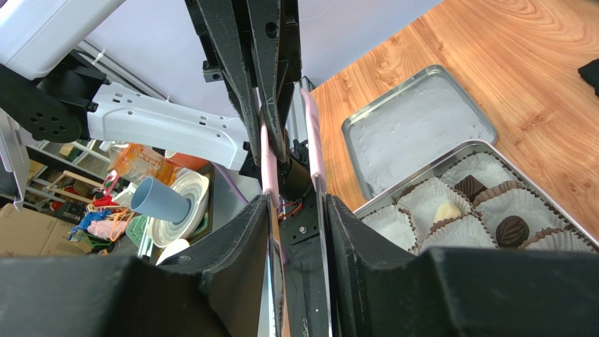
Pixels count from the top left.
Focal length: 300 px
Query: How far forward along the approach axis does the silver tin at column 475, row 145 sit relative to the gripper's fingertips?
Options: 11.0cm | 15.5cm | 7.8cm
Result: 15.5cm
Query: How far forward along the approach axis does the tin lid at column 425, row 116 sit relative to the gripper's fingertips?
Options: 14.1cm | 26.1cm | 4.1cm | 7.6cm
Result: 26.1cm
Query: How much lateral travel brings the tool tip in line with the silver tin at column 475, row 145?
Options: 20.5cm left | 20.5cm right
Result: 20.5cm right
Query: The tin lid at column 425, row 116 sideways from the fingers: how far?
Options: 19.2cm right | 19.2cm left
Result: 19.2cm right
